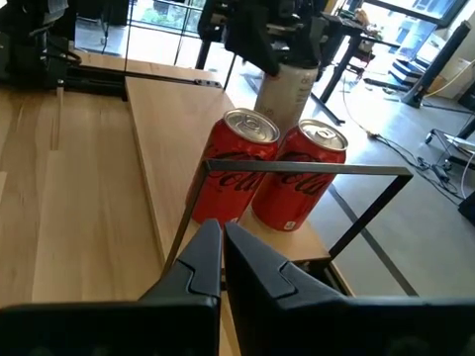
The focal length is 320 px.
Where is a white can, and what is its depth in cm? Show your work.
Location: (285, 89)
Edges: (261, 88), (305, 105)
Size in pixels = √((305 - 261)² + (105 - 88)²) = 47 px
Physical size ≈ 5.2 cm
Depth = focal length × physical size / size in pixels = 320 × 5.2 / 47 = 35.4 cm
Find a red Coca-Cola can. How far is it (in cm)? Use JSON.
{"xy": [287, 197], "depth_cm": 33.9}
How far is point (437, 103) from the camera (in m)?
4.43
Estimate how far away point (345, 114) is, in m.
3.21
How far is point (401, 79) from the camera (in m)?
4.34
